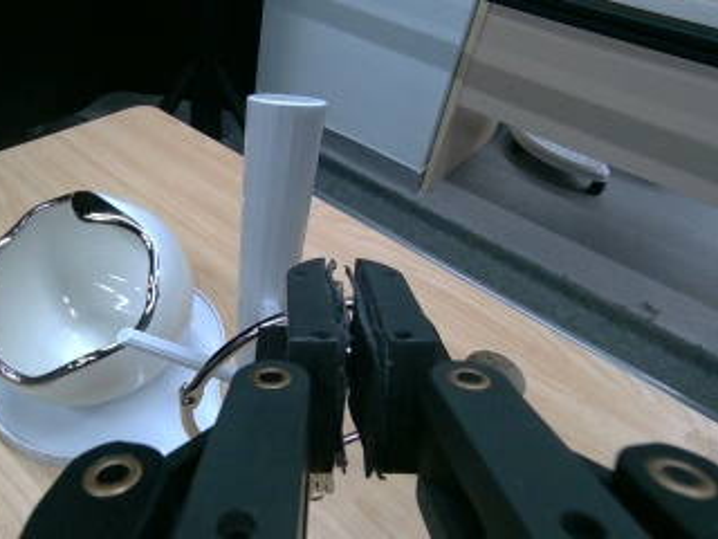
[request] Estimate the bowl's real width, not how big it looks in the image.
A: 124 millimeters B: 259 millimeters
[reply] A
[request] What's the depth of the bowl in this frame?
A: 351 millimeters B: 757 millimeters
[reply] A
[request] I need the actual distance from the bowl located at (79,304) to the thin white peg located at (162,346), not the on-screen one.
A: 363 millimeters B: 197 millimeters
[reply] B
